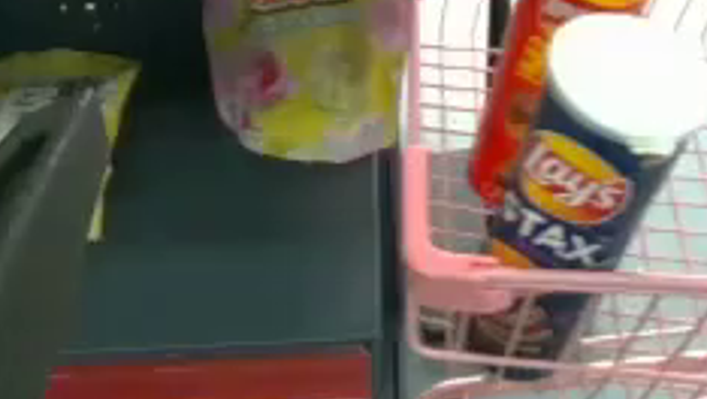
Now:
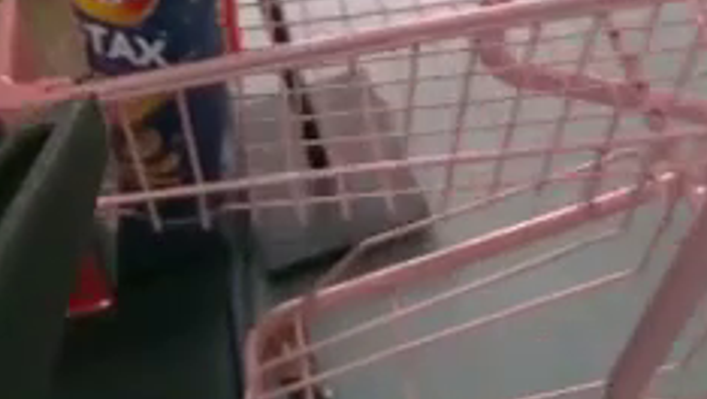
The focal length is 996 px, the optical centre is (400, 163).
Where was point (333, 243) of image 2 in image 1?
hidden
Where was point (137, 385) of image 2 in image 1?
out of view
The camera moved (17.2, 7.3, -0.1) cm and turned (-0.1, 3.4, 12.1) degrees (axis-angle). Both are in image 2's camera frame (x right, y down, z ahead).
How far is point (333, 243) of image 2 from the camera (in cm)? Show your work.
In image 1: hidden, so can't triangulate
Depth by eye ≈ 129.0 cm
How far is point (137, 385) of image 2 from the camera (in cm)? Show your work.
In image 1: out of view, so can't triangulate
Depth by eye ≈ 104.5 cm
